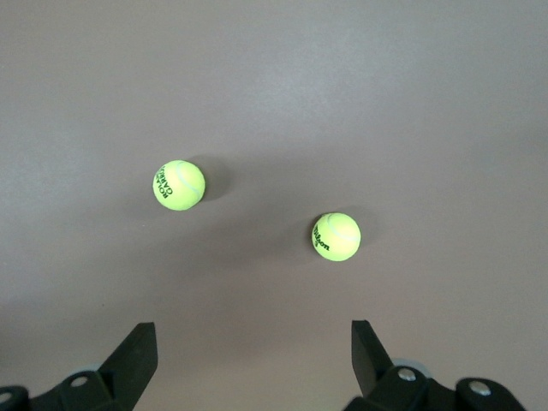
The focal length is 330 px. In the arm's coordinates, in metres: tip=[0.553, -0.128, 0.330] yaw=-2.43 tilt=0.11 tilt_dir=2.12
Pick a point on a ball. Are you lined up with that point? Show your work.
Ball: at (180, 181)
Spot straight below the gripper: (270, 196)
Gap right in the image ≈ -0.113 m
Gap up in the image ≈ 0.033 m
Image right, in the arm's axes = (cos(yaw), sin(yaw)) = (cos(-2.43), sin(-2.43)) = (-0.757, -0.653)
Image up, in the arm's axes = (-sin(yaw), cos(yaw)) = (0.653, -0.757)
Move = gap right · image right + gap up · image up = -0.113 · (-0.757, -0.653) + 0.033 · (0.653, -0.757) = (0.107, 0.049) m
Target = tip + move = (0.553, -0.128) + (0.107, 0.049) = (0.660, -0.079) m
Distance to move = √(0.107² + 0.049²) = 0.118 m
Lined up (within 0.02 m)? 0.118 ≥ 0.02, so no
